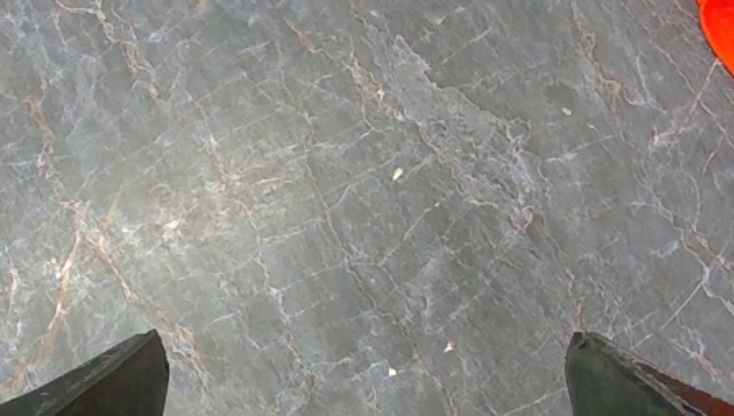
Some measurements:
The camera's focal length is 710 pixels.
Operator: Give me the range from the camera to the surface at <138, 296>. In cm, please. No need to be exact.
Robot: about 28 centimetres
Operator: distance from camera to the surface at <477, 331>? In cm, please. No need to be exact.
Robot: about 27 centimetres
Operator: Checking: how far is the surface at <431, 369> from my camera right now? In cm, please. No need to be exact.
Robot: about 27 centimetres
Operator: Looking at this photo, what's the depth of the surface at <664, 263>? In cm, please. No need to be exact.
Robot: about 28 centimetres
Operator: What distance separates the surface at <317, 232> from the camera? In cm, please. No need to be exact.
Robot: about 29 centimetres
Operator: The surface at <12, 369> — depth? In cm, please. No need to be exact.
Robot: about 28 centimetres
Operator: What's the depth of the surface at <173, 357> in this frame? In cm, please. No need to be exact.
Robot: about 28 centimetres
